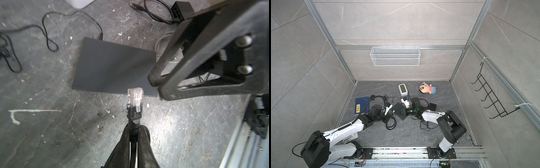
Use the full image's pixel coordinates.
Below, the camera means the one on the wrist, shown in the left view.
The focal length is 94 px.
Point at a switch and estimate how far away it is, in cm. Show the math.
Pixel: (113, 67)
Endpoints: (114, 93), (120, 44)
Size in the image = √((120 − 114)² + (93 − 44)²) = 49 px
Real size ≈ 10.1 cm
Depth = focal length × real size / size in the image = 94 × 10.1 / 49 = 19.4 cm
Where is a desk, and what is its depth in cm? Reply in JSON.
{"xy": [43, 131], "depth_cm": 15.0}
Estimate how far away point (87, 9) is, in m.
0.242
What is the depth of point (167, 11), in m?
0.328
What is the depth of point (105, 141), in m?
0.167
